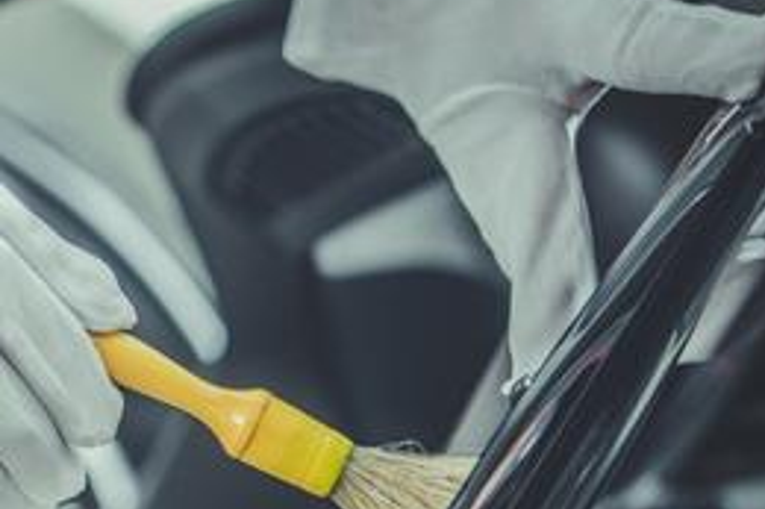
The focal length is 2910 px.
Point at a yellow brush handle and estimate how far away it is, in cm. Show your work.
Location: (183, 389)
Opposite edges: (95, 342), (254, 428)
Size in pixels = √((254 - 95)² + (428 - 342)²) = 181 px
Real size ≈ 6.1 cm
Depth = focal length · real size / size in pixels = 2910 · 6.1 / 181 = 98.1 cm
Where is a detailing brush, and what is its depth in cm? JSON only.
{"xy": [304, 454], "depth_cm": 98.9}
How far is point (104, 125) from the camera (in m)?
1.538
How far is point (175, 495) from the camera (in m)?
1.354
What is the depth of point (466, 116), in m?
1.138
